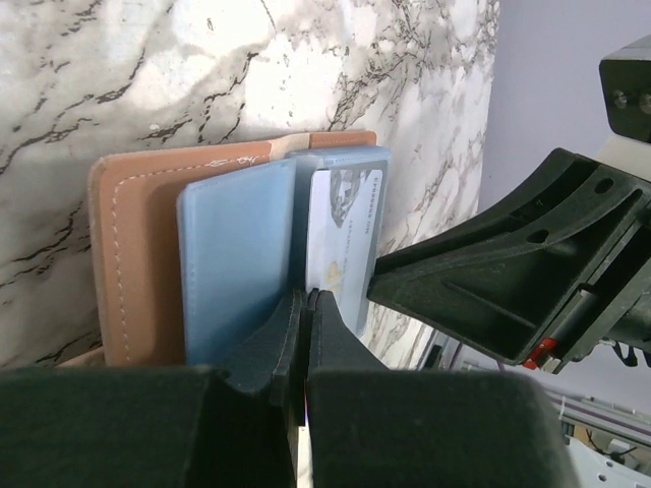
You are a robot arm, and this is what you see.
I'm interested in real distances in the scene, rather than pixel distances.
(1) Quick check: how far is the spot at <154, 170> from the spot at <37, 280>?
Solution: about 3.5 centimeters
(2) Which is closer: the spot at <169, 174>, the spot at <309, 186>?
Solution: the spot at <169, 174>
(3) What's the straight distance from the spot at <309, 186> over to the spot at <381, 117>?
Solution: about 10.8 centimeters
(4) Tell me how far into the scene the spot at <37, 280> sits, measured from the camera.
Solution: about 8.6 centimeters
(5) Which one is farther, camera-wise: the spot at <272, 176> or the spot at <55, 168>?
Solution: the spot at <272, 176>
